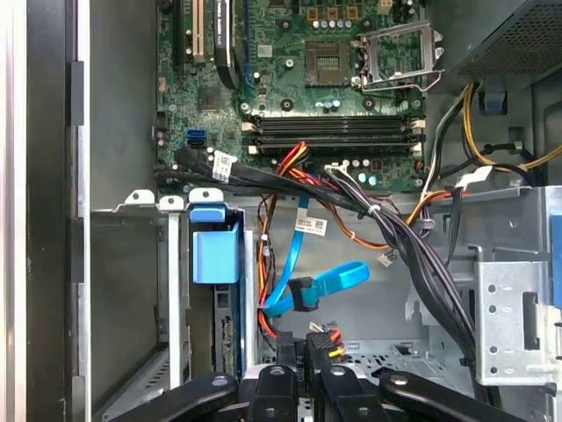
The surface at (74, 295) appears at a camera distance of 6.5in.
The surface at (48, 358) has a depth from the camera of 6.3in.
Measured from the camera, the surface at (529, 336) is 6.7in away.
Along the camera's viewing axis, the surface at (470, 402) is 3.8in out.
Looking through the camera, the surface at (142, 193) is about 7.0in away.
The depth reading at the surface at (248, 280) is 7.3in.
